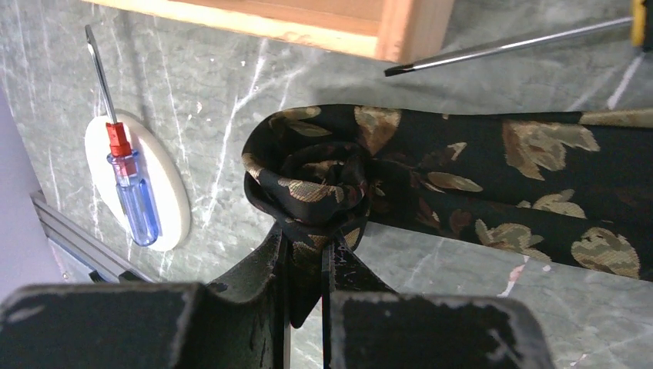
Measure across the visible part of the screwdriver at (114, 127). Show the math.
Actual size ≈ 16.0 cm
Edge pixels: (84, 27), (149, 244)
Size in pixels = √((149 - 84)² + (244 - 27)²) = 227 px
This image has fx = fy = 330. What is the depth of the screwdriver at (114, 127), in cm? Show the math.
Distance = focal length × actual size / size in pixels = 330 × 16.0 / 227 = 23.3 cm
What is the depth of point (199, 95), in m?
0.202
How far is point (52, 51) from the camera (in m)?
0.271
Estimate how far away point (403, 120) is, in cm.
13.4
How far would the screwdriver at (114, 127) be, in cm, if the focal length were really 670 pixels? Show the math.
Distance = focal length × actual size / size in pixels = 670 × 16.0 / 227 = 47.2 cm
